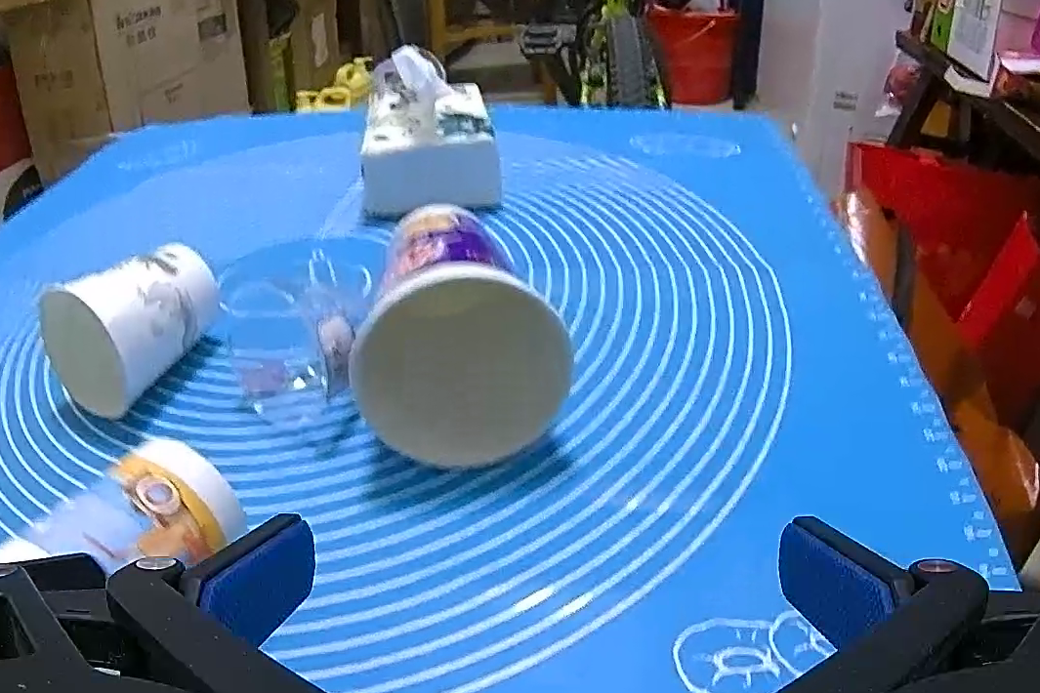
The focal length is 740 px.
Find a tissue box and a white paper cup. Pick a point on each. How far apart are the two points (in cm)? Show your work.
Tissue box: at (426, 150), depth ~ 45.1 cm
White paper cup: at (117, 326), depth ~ 28.0 cm
Difference across the image ~ 16.1 cm
Depth difference = 45.1 - 28.0 = 17.1 cm
Distance = sqrt(difference across the image**2 + depth difference**2) = sqrt(16.1**2 + 17.1**2) = 23.5 cm
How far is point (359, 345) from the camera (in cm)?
25.2
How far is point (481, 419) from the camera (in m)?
0.275
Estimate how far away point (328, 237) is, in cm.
45.5
